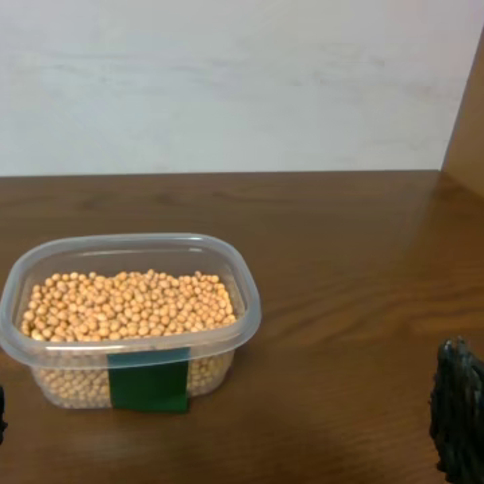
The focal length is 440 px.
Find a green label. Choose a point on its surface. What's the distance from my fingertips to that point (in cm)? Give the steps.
Where the fingertips would meet: at (207, 400), depth ≈ 9.5 cm
Green label: at (148, 385), depth ≈ 25.9 cm
Forward = object depth - fingertip depth = 25.9 - 9.5 = 16.4 cm
Right of the fingertips ≈ -3.5 cm
Down from the fingertips ≈ 5.2 cm
Total distance = sqrt(forward^2 + right^2 + down^2) = sqrt(16.4^2 + (-3.5)^2 + 5.2^2) = 17.6 cm
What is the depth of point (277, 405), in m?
0.290
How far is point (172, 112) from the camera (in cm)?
57.4
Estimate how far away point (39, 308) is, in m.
0.271
